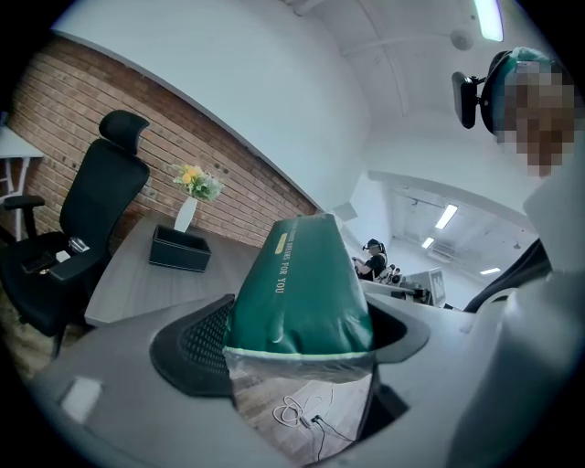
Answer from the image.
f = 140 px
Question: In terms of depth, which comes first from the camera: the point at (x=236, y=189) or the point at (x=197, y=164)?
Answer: Of the point at (x=236, y=189) and the point at (x=197, y=164), the camera is closer to the point at (x=197, y=164).

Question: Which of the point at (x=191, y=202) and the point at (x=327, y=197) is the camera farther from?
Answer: Comparing how far the point at (x=191, y=202) and the point at (x=327, y=197) are from the camera, the farther is the point at (x=327, y=197).

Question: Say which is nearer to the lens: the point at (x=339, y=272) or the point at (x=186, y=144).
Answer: Between the point at (x=339, y=272) and the point at (x=186, y=144), the one more in the foreground is the point at (x=339, y=272).

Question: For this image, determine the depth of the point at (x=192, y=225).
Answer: The point at (x=192, y=225) sits 81.3 cm from the camera.

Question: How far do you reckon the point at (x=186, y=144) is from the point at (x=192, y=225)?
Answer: The 3D distance between the point at (x=186, y=144) and the point at (x=192, y=225) comes to 51.5 cm.

